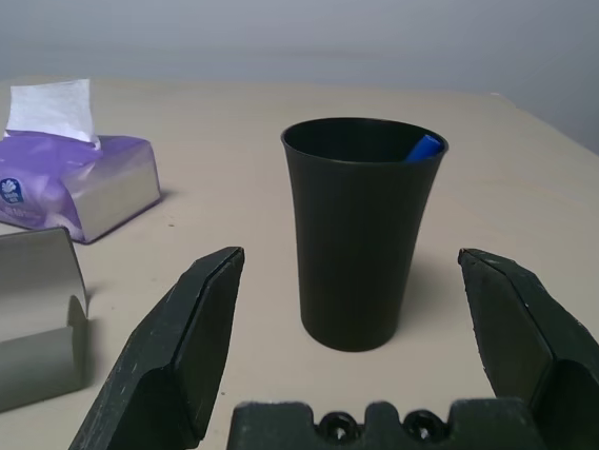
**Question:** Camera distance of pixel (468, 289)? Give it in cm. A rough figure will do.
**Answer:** That's 12 centimetres.

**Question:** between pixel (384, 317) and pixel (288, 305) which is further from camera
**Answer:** pixel (288, 305)

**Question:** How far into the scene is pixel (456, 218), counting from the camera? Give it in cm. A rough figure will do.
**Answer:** 39 centimetres, roughly.

